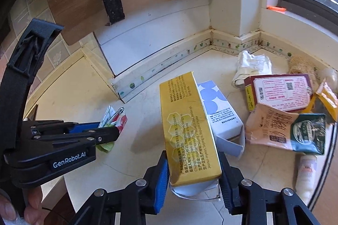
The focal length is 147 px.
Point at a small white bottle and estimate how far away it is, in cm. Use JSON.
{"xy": [305, 173], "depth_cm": 12.1}
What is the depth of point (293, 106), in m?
0.170
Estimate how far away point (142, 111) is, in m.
0.228
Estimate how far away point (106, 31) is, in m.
0.174
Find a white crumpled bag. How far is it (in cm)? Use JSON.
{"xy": [252, 68], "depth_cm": 19.7}
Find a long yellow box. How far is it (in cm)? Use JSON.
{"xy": [189, 129], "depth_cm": 11.9}
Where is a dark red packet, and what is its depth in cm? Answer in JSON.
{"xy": [280, 94], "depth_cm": 17.0}
